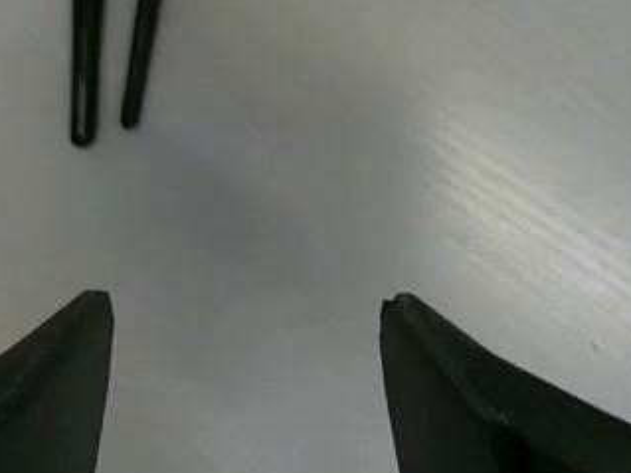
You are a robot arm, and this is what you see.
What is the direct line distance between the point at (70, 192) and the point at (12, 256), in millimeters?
Roughly 37 mm.
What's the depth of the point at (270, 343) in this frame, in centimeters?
Somewhere near 31.4 cm.
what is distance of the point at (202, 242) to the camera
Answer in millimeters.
Estimated at 311 mm.
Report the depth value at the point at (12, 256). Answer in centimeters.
The camera is 31.8 cm from the point at (12, 256).
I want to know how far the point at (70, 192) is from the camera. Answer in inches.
That's 12.3 in.
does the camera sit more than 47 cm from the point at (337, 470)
no
